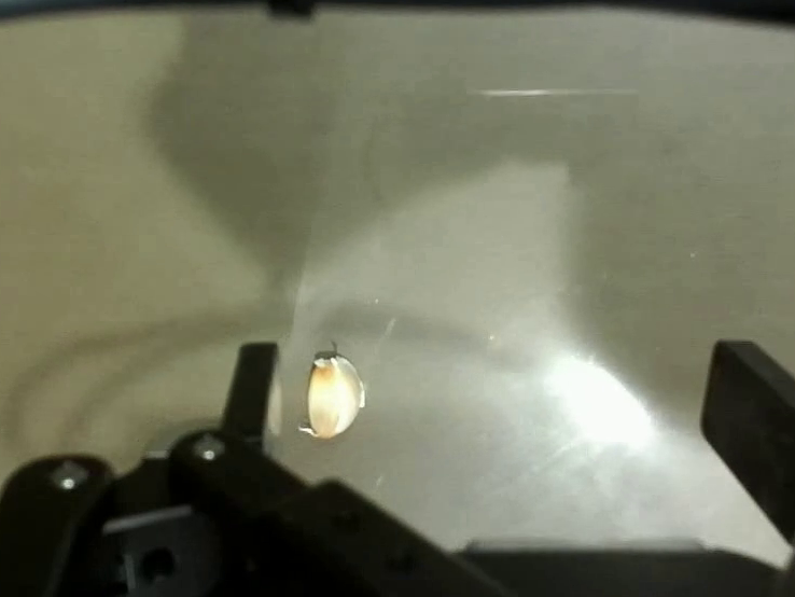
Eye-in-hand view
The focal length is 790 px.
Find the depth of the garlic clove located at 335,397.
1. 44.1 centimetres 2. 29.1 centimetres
2
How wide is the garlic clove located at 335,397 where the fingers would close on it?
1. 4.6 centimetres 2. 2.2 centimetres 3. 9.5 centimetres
2
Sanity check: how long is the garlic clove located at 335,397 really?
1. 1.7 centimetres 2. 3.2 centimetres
2
